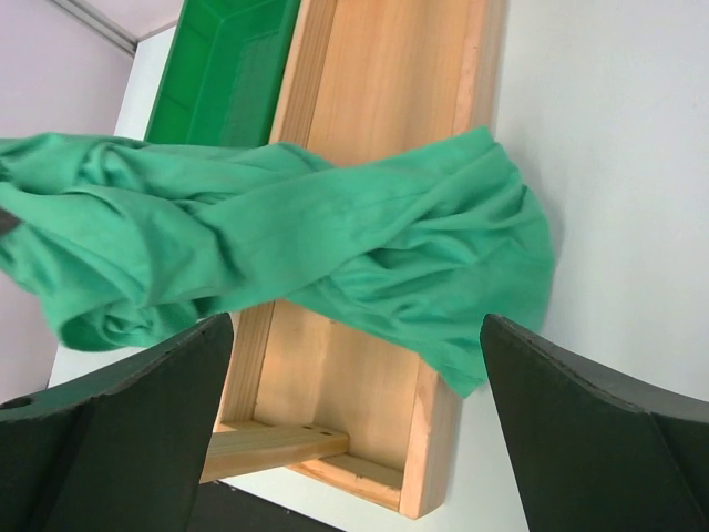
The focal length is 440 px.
Looking at point <143, 160> and point <636, 384>, the one further back is point <143, 160>.
The distance between the camera and point <318, 473> comes out to 36.8 cm.
Of point <324, 136> and point <643, 23>, the one in front from the camera's view is point <643, 23>.
In this image, the depth of point <574, 399> is roughly 8.5 cm.
Along the camera's viewing axis, point <525, 256> is 32.9 cm out.
The distance separating point <525, 256> and point <318, 473> is roughly 24.8 cm.
